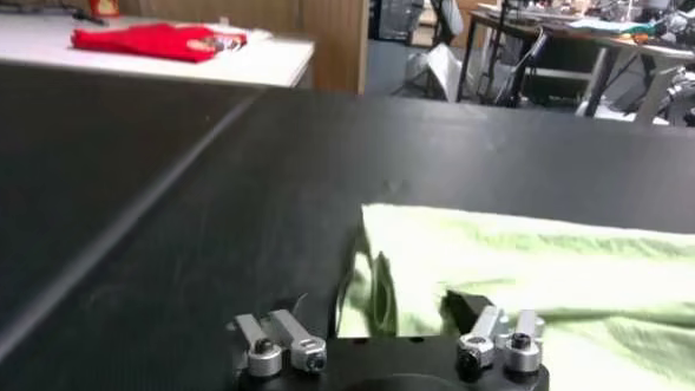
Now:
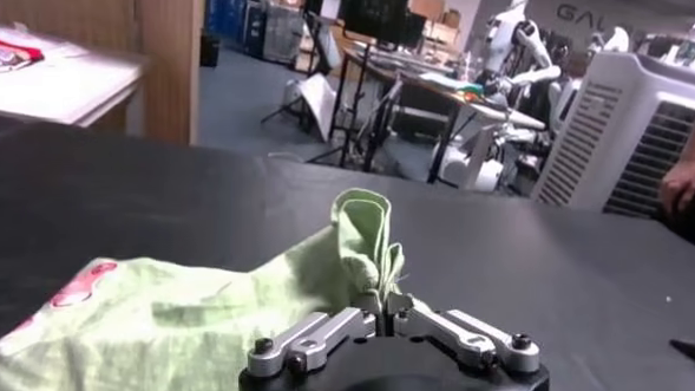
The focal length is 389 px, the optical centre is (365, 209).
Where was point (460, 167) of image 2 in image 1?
[613, 127]
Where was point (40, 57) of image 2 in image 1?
[245, 41]
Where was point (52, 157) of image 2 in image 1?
[296, 111]
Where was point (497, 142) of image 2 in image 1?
[670, 91]
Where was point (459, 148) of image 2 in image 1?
[610, 106]
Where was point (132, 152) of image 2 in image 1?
[353, 105]
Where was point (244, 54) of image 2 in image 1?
hidden
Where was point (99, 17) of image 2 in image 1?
[268, 6]
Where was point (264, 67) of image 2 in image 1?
[383, 47]
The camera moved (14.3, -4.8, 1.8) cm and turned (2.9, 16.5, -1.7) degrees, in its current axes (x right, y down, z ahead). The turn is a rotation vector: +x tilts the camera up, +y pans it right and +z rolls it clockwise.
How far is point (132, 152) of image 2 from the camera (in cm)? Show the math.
In image 1: (353, 105)
Lens distortion: small
Corrected for the turn = (353, 105) rotated by (-2.9, -16.5, 1.7) degrees = (241, 119)
Shift in x = 241 − 132 = 109 px
Pixels from centre = 241 − 365 = -124 px
Depth = (focal length × move right − pixels from centre × move ahead) ÷ shift = (389 × 14.3 − (-124) × 1.8) ÷ 109 = (5562.7 − (-223.2)) ÷ 109 = 5785.9 ÷ 109 = 53.1 cm
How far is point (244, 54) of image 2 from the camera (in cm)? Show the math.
In image 1: hidden, so can't triangulate
Depth by eye ≈ 583.3 cm
